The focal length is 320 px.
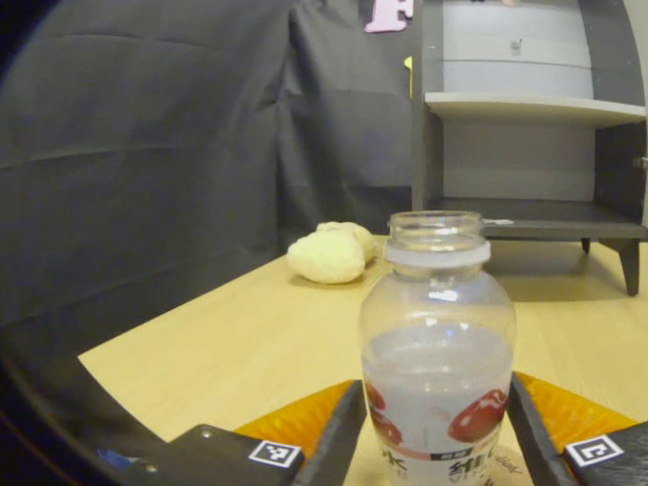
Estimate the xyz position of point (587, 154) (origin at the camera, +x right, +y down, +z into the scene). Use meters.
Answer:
(0.574, -0.225, 0.483)

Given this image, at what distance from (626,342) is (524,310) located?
17.0 centimetres

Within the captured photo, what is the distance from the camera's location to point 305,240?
2.031 feet

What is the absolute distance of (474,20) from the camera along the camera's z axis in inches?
20.23

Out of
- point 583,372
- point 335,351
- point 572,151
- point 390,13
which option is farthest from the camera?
point 390,13

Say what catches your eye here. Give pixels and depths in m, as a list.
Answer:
- cabinet [524,87]: 0.521 m
- bottle [436,371]: 0.093 m

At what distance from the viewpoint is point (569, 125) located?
442mm

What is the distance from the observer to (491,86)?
1.821 ft

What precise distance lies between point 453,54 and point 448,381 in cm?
77.5

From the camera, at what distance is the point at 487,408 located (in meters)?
0.09

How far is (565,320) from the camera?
33.0cm

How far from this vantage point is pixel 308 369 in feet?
1.14

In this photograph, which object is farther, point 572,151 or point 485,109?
point 572,151

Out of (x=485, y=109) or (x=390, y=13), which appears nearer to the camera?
(x=485, y=109)

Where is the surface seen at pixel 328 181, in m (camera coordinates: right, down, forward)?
(0.013, -0.277, 1.237)

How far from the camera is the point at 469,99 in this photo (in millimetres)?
356

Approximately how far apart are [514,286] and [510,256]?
17.2 centimetres

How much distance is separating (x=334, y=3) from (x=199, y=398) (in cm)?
174.9
